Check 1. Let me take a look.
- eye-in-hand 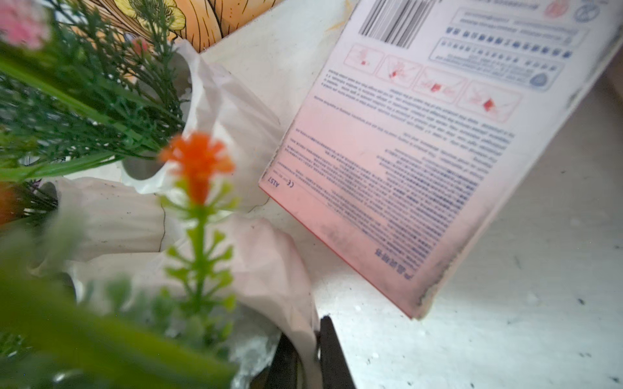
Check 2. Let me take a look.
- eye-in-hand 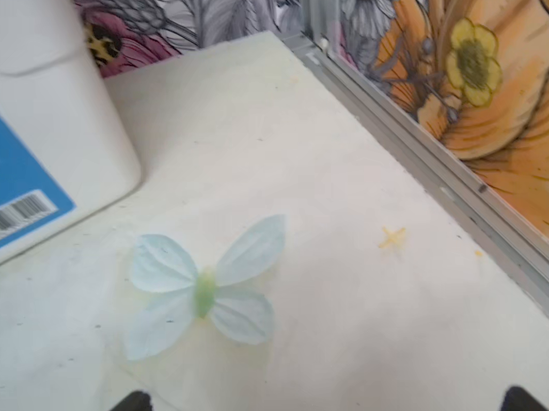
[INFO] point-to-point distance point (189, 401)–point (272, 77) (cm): 28
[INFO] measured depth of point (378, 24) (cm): 36
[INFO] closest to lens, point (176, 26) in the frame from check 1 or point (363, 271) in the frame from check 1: point (363, 271) in the frame from check 1
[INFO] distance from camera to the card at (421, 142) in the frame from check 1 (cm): 9
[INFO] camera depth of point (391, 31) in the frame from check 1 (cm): 10
